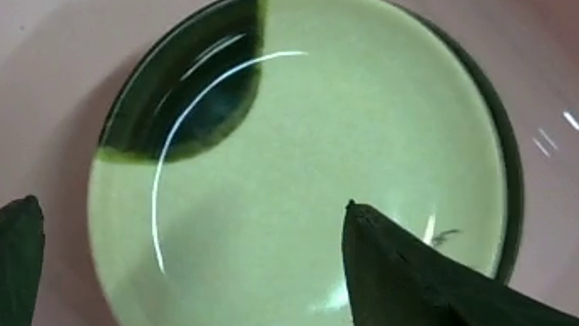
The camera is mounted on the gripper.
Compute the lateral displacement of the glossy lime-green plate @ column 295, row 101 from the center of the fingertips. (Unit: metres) It comes to 0.032 m to the right.
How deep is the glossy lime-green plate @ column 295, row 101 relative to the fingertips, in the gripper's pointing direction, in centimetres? About 7.4 cm along the axis.
